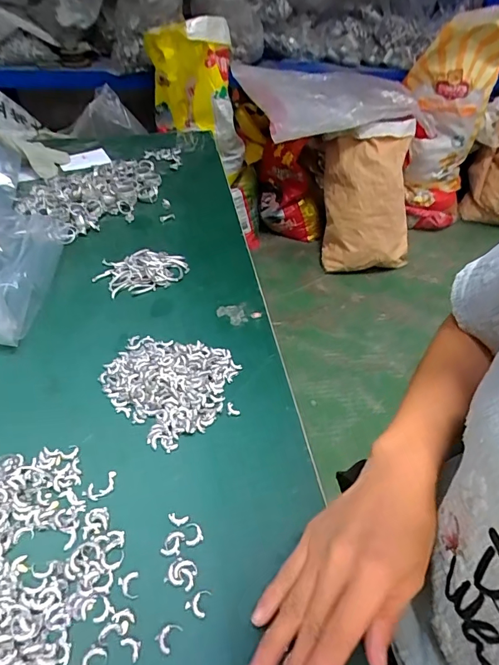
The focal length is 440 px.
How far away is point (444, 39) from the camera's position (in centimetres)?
147.3

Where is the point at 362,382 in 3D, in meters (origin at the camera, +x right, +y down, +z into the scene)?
(0.339, 0.152, 1.311)

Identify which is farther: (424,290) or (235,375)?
(424,290)

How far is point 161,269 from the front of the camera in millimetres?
495

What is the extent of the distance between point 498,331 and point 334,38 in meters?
1.70

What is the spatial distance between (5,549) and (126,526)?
0.08 m

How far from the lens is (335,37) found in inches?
64.18

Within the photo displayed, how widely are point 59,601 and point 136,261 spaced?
0.34m

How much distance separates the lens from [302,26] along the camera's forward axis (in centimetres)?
159.0

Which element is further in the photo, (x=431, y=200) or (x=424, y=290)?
(x=431, y=200)

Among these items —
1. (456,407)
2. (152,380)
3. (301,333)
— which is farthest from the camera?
(301,333)

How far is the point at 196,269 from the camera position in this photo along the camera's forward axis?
1.665 ft

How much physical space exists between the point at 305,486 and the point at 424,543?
3.50 inches

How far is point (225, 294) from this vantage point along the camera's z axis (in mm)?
479

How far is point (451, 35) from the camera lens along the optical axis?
147.7cm

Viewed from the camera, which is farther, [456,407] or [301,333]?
[301,333]

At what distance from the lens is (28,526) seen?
30.4cm

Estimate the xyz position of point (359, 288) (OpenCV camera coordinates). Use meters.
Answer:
(0.426, -0.172, 1.688)

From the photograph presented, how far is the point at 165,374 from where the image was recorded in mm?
384

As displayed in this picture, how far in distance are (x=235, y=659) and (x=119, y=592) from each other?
82 mm

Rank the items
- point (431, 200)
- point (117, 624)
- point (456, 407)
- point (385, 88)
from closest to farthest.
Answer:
point (117, 624)
point (456, 407)
point (385, 88)
point (431, 200)

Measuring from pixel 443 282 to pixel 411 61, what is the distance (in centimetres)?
84.3

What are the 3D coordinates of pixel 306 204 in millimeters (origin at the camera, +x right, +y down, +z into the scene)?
(232, -523, 1773)
